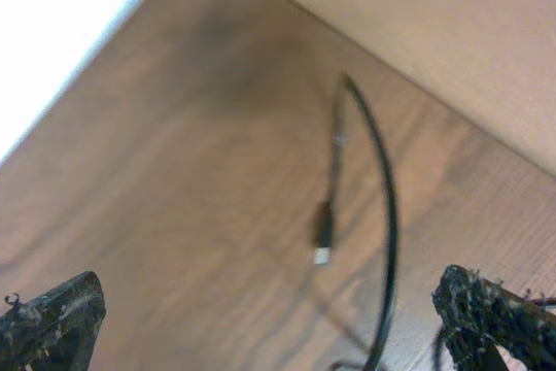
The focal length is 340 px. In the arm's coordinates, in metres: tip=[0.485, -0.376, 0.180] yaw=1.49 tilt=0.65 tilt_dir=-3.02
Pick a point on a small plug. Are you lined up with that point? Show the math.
Small plug: pixel (325, 216)
Going straight down, the gripper lands at: (296, 273)
Gap right in the picture ≈ 0.024 m
Gap up in the picture ≈ 0.046 m
Picture right, in the arm's axes = (cos(yaw), sin(yaw)) = (cos(1.49), sin(1.49)) = (0.081, 0.997)
Picture up, in the arm's axes = (-sin(yaw), cos(yaw)) = (-0.997, 0.081)
Move = gap right * picture right + gap up * picture up = 0.024 * (0.081, 0.997) + 0.046 * (-0.997, 0.081) = (-0.044, 0.028) m
Target = tip + move = (0.485, -0.376) + (-0.044, 0.028) = (0.441, -0.348) m
Distance to move = sqrt((-0.044)^2 + 0.028^2) = 0.052 m
Lined up (within 0.02 m)? 0.052 >= 0.02, so no
